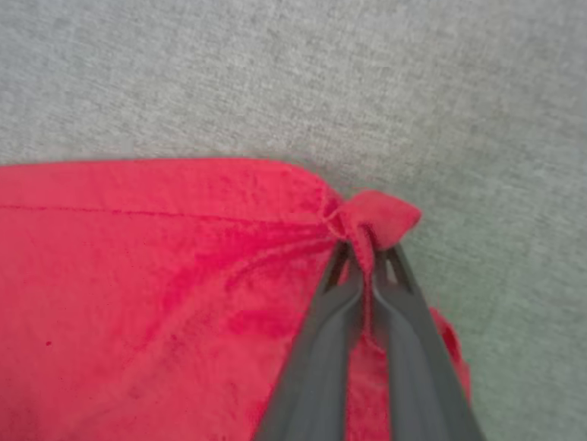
- I'm trying to figure out if the spot at pixel (570, 84) or the garment at pixel (107, 288) is closer to the camera. Which? Return JSON.
- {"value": "spot at pixel (570, 84)"}
- How far is the garment at pixel (107, 288) away from the spot at pixel (192, 82) in cm? Return JSON.
- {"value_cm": 7}
- Depth reading at the spot at pixel (180, 313) in cm? Return JSON.
- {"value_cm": 12}
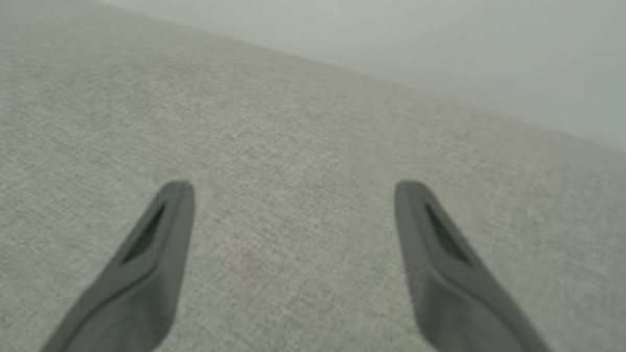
- I'm trying to figure out if the spot at pixel (146, 334) or the spot at pixel (253, 136) is closer to the camera. Which? Return JSON.
- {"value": "spot at pixel (146, 334)"}
- How far is the spot at pixel (253, 136) away from the spot at pixel (486, 309) in cm? Return JSON.
- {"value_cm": 18}
- Depth reading at the spot at pixel (435, 85) in cm? Return JSON.
- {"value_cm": 52}
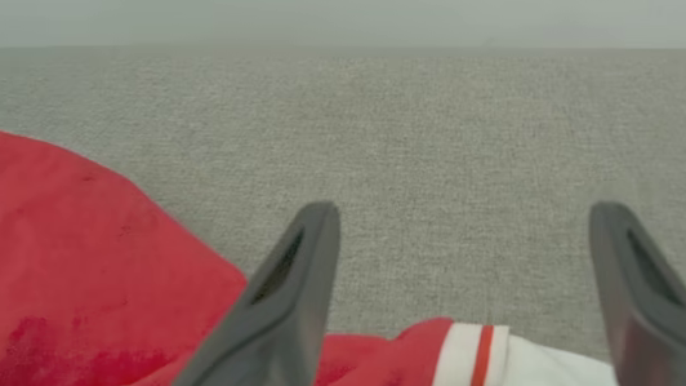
- I'm trying to figure out if the spot at pixel (504, 283) or the spot at pixel (364, 214) is closer to the camera. Which? Return JSON.
- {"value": "spot at pixel (504, 283)"}
- How far is the spot at pixel (511, 169) away from the spot at pixel (504, 283) in cm? Return JSON.
- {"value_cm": 7}
- Depth reading at the spot at pixel (92, 189) in cm? Return JSON.
- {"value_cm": 24}
